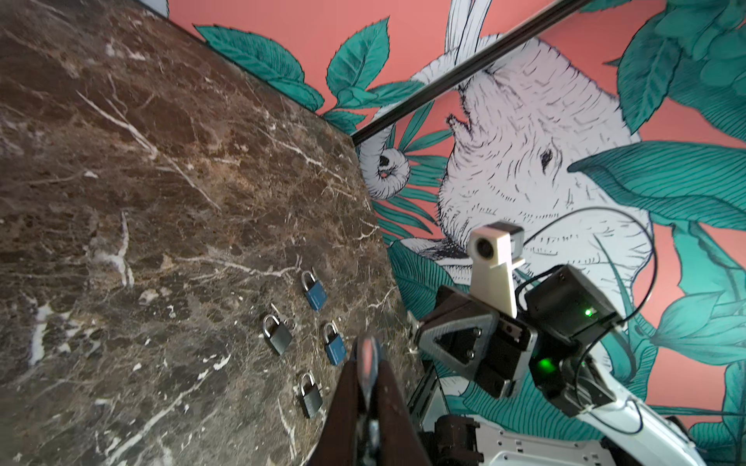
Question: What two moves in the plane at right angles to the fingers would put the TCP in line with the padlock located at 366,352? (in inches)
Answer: 0.0 inches right and 0.4 inches up, roughly.

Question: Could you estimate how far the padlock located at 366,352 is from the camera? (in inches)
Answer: Roughly 3.5 inches.

